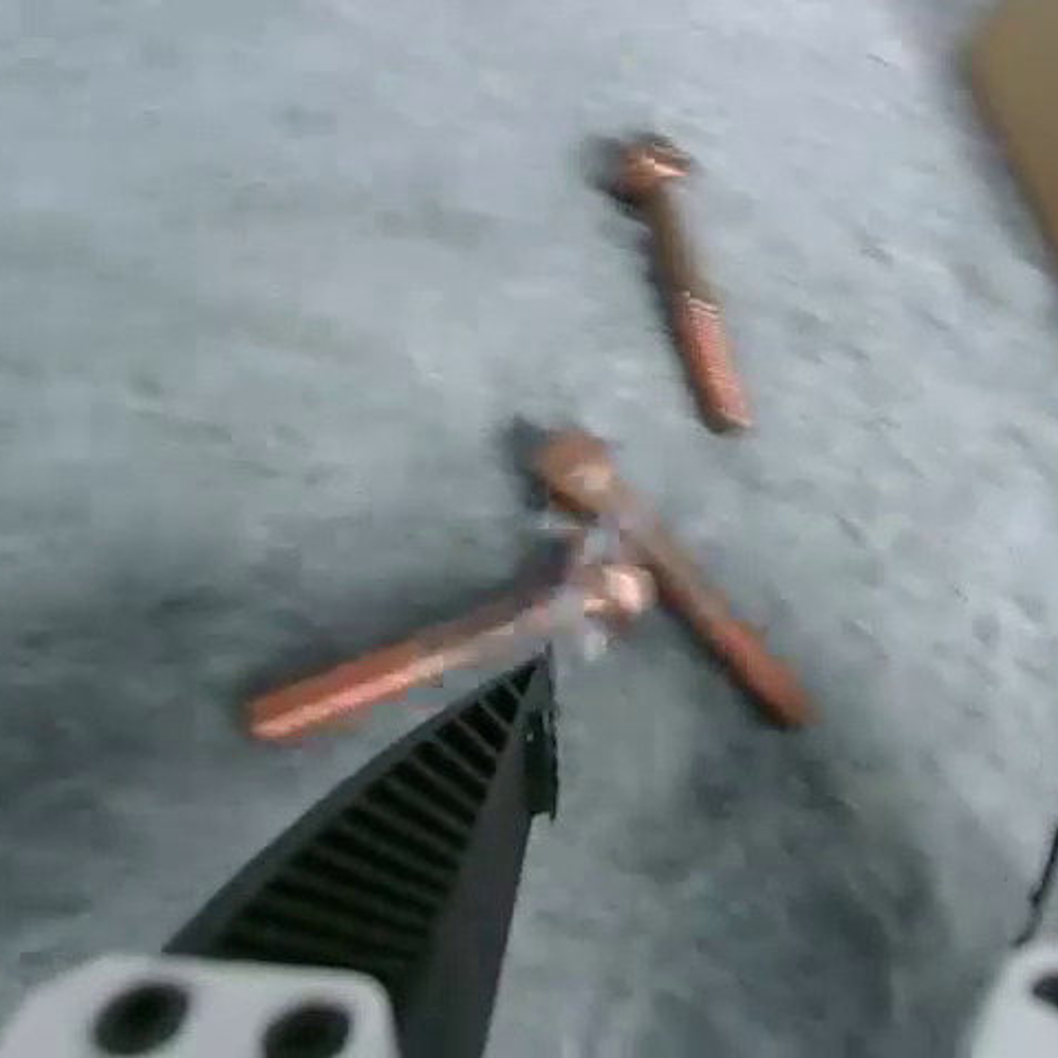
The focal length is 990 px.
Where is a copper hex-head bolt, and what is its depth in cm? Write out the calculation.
Location: (651, 159)
Edges: (643, 138), (712, 428)
Apparent size = sqrt((712 - 643)**2 + (428 - 138)**2) = 298 px
True size ~ 7.5 cm
Distance = focal length * true size / apparent size = 990 * 7.5 / 298 = 24.9 cm
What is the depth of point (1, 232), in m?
0.185
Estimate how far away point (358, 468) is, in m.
0.192
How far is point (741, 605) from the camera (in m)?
0.214
